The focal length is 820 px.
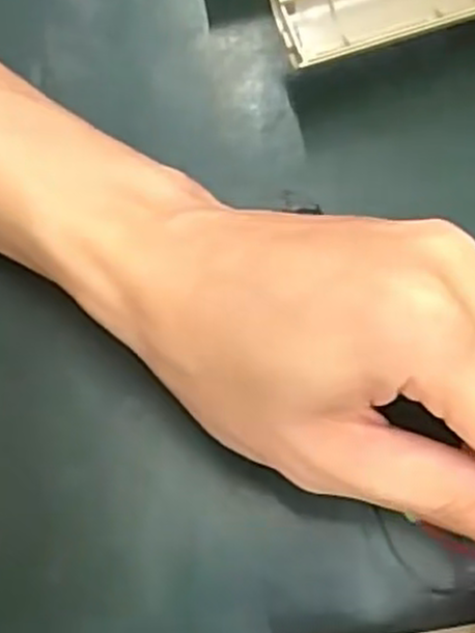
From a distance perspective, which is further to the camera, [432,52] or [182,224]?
[432,52]

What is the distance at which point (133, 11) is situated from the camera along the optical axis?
0.315m

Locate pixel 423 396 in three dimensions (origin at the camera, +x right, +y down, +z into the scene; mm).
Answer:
(41, 17, 180)

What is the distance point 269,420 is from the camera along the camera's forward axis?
194 millimetres

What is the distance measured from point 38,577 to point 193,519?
4.9cm

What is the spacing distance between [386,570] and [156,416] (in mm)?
86

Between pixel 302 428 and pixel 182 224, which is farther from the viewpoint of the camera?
pixel 182 224

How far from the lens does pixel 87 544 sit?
10.62 inches

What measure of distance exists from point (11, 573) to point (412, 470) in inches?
5.42

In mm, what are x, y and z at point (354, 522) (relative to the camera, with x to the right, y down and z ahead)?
(37, 64, 266)

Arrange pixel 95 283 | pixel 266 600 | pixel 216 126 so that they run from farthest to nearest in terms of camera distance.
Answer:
pixel 216 126 → pixel 266 600 → pixel 95 283

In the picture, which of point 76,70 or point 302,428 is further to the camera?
point 76,70

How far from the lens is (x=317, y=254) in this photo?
7.47 inches

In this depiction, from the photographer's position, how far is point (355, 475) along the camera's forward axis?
0.194 meters

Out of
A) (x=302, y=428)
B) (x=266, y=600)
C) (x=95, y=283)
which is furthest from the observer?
(x=266, y=600)

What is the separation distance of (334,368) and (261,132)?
0.145 meters

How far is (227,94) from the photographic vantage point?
303 millimetres

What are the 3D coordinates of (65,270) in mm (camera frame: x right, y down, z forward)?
(-45, -13, 222)

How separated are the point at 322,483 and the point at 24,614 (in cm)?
11.7

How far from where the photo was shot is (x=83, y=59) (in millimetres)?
315

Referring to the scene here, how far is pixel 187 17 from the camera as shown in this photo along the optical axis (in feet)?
1.024

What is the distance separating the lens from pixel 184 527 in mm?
271

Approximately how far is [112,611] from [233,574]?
38mm
